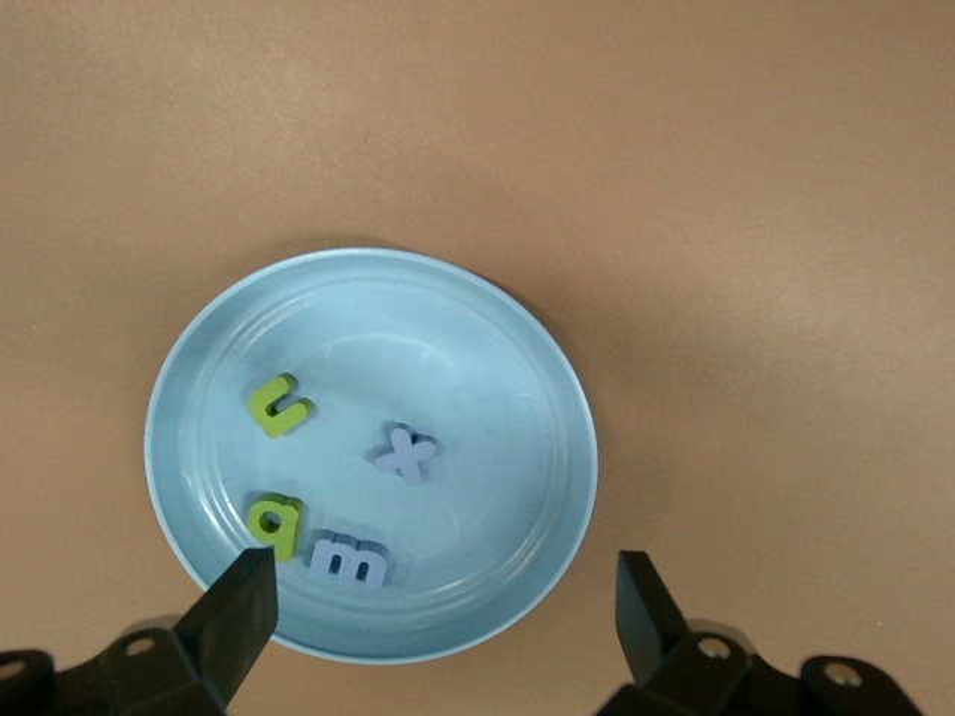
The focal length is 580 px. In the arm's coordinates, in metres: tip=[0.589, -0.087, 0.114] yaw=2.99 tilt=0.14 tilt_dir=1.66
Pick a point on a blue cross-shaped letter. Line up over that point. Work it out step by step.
Blue cross-shaped letter: pixel (409, 454)
Spot straight below the gripper: (452, 440)
Error right in the picture ≈ -0.019 m
Error up in the picture ≈ -0.005 m
Picture right, in the arm's axes = (cos(yaw), sin(yaw)) = (cos(2.99), sin(2.99)) = (-0.989, 0.151)
Picture up, in the arm's axes = (-sin(yaw), cos(yaw)) = (-0.151, -0.989)
Move = error right × picture right + error up × picture up = -0.019 × (-0.989, 0.151) + (-0.005) × (-0.151, -0.989) = (0.020, 0.002) m
Target = tip + move = (0.589, -0.087) + (0.020, 0.002) = (0.609, -0.085) m
Length of the move = √(0.020² + 0.002²) = 0.02010 m
Already lined up (within 0.02 m)? 0.02010 ≥ 0.02, so no
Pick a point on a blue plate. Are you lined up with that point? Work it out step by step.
Blue plate: pixel (393, 339)
Spot straight below the gripper: (452, 440)
Error right in the picture ≈ -0.025 m
Error up in the picture ≈ 0.050 m
Picture right, in the arm's axes = (cos(yaw), sin(yaw)) = (cos(2.99), sin(2.99)) = (-0.989, 0.151)
Picture up, in the arm's axes = (-sin(yaw), cos(yaw)) = (-0.151, -0.989)
Move = error right × picture right + error up × picture up = -0.025 × (-0.989, 0.151) + 0.050 × (-0.151, -0.989) = (0.017, -0.053) m
Target = tip + move = (0.589, -0.087) + (0.017, -0.053) = (0.606, -0.140) m
Length of the move = √(0.017² + (-0.053)²) = 0.056 m
Lined up (within 0.02 m)? 0.056 ≥ 0.02, so no
